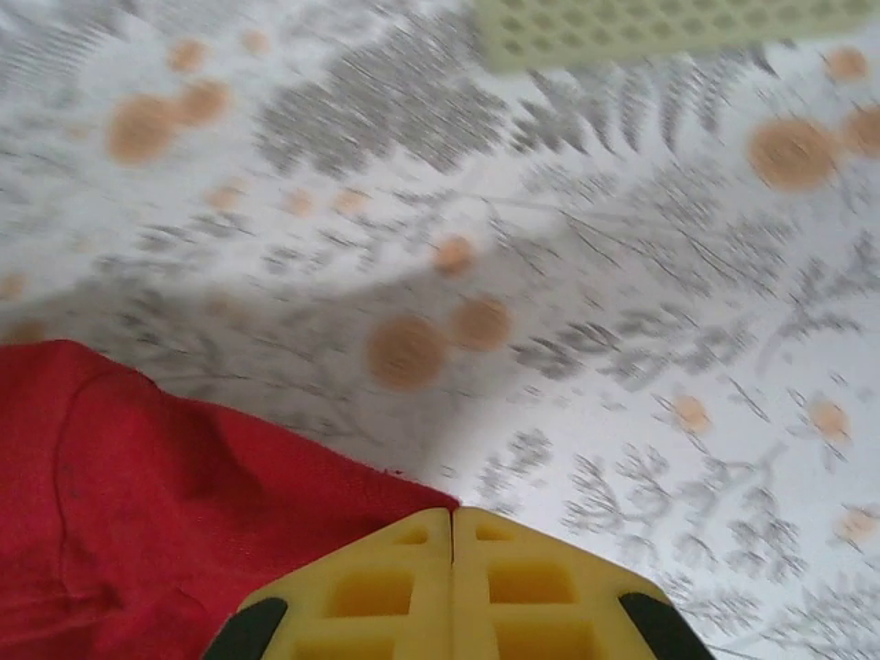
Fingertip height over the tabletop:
0.16 m.
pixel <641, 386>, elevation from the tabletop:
0.00 m.
